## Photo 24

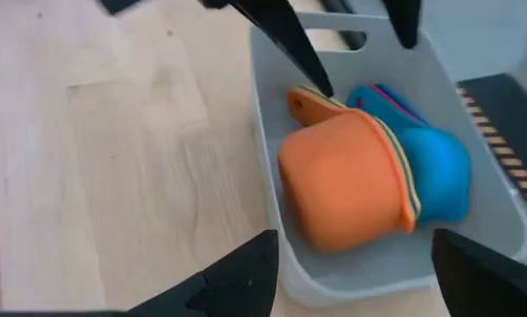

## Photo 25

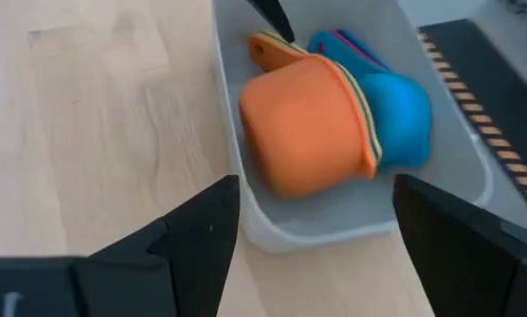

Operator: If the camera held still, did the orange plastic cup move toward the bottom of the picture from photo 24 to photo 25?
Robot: no
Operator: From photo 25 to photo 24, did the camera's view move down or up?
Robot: up
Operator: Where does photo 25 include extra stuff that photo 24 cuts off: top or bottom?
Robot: bottom
